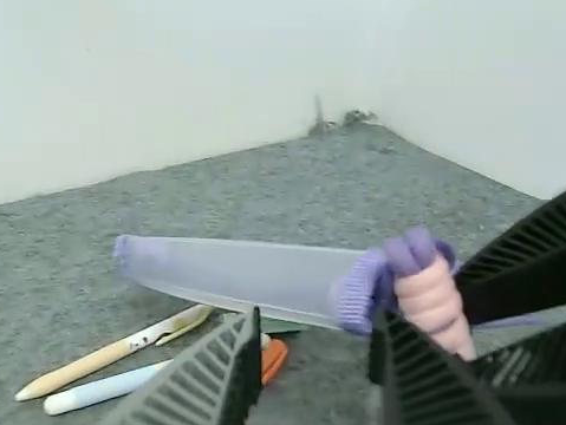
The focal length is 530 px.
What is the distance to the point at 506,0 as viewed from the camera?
2.083 ft

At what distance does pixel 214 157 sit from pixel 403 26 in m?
0.33

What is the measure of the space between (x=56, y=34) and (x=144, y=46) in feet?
0.28

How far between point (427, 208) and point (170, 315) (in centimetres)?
33.3

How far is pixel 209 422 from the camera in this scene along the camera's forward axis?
88 mm

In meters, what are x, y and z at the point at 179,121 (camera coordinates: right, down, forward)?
(-0.114, -0.101, 0.600)

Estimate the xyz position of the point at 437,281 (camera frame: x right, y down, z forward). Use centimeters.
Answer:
(4.3, 1.9, 14.6)

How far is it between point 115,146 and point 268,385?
0.32 metres

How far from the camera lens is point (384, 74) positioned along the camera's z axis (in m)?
0.79

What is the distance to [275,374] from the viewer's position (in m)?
0.35

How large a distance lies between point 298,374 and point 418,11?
1.818 ft

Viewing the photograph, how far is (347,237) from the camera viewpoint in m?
0.52

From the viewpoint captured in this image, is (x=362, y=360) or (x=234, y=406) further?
(x=362, y=360)

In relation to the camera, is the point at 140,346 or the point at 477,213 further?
the point at 477,213

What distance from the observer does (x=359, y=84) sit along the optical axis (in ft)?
2.62

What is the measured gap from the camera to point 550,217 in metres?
0.15

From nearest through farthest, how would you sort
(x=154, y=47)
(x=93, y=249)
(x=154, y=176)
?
(x=93, y=249) → (x=154, y=47) → (x=154, y=176)

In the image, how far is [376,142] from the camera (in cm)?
76.7

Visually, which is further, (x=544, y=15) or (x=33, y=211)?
(x=544, y=15)

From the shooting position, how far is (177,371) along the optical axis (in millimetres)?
103

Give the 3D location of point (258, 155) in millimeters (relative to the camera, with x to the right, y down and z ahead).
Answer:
(-31, -71, 669)

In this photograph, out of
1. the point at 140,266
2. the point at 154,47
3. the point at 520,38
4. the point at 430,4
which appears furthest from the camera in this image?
the point at 430,4

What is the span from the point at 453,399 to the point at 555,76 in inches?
24.79
